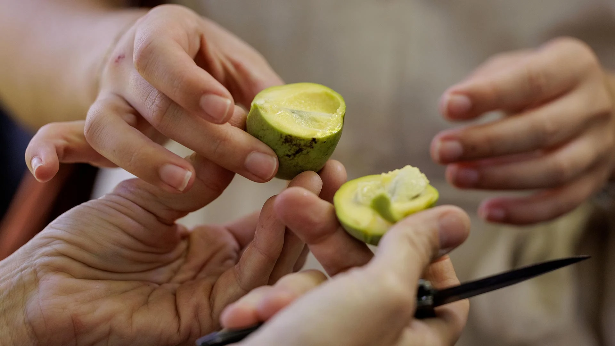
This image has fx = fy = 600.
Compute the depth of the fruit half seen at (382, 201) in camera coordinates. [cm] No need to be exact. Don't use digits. Twenty-seven centimetres
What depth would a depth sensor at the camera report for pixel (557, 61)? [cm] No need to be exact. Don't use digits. Thirty-seven centimetres
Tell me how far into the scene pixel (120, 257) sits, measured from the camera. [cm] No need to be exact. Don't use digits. Thirty-two centimetres
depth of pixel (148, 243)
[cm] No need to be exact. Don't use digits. Thirty-four centimetres
